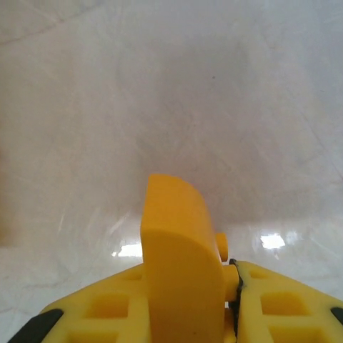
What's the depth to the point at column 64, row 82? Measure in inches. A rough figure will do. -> 4 inches
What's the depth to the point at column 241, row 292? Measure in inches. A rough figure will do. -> 3 inches
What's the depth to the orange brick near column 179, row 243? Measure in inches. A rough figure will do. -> 2 inches
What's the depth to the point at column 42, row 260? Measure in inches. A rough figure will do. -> 5 inches
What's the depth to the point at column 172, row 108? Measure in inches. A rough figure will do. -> 4 inches
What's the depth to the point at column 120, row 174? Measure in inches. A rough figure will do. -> 4 inches
